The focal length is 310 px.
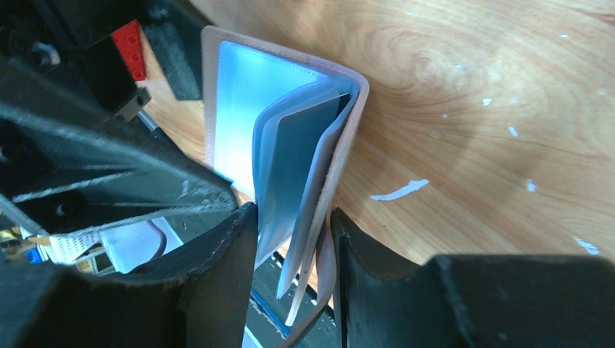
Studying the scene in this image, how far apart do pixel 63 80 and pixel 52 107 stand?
52 mm

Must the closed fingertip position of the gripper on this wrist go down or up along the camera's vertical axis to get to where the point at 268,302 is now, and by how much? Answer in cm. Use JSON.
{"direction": "down", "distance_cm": 9.8}

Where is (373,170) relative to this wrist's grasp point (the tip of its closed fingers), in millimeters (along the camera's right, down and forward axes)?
(41, -19, 10)

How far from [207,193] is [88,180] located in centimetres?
4.5

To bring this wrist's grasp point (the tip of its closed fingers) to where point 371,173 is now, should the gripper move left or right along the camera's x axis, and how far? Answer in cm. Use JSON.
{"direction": "right", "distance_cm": 4.1}

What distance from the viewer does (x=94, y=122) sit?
0.104 metres

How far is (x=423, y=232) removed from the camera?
0.491ft

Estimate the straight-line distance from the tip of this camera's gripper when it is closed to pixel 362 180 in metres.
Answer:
0.043

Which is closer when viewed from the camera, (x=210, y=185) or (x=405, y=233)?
(x=210, y=185)

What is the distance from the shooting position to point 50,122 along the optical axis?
0.315ft

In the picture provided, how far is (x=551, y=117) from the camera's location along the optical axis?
0.103 meters

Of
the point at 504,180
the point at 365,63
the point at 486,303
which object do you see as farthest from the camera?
the point at 365,63

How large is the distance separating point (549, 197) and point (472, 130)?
3.5cm

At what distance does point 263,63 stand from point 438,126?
3.46 inches

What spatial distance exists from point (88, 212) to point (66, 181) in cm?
2.0

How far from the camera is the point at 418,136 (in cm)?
13.8

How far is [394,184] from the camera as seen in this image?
153 mm

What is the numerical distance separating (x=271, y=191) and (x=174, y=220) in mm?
286

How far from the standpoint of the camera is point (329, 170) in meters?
0.122

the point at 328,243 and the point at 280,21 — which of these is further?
the point at 280,21

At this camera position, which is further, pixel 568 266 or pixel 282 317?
pixel 282 317

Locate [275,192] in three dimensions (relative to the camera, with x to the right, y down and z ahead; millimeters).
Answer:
(-12, 9, 134)

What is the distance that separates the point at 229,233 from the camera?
0.346ft

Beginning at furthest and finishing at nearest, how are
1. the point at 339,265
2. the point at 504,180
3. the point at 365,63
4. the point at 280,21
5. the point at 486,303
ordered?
the point at 280,21 > the point at 365,63 > the point at 504,180 > the point at 339,265 > the point at 486,303

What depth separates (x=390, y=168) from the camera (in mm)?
152

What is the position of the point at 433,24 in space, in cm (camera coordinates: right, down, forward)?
(5.0, -5.7, 12.0)

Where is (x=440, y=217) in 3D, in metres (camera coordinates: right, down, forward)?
(0.062, 0.021, 0.141)
